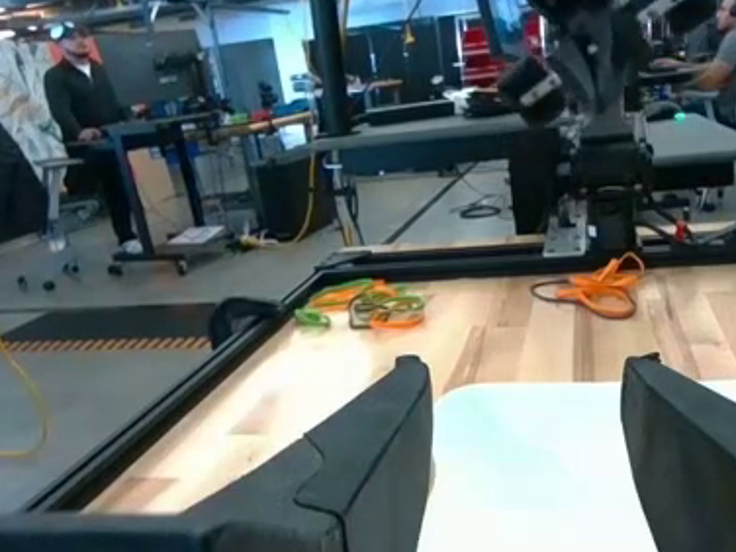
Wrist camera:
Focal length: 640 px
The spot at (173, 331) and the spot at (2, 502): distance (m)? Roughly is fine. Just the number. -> 1.3
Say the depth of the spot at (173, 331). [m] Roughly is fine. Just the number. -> 3.4
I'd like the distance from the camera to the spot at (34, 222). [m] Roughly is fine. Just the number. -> 4.6
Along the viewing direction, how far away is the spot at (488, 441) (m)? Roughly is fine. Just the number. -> 0.3
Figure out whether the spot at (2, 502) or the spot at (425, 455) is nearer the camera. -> spot at (425, 455)
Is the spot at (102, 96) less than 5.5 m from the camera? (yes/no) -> Yes.
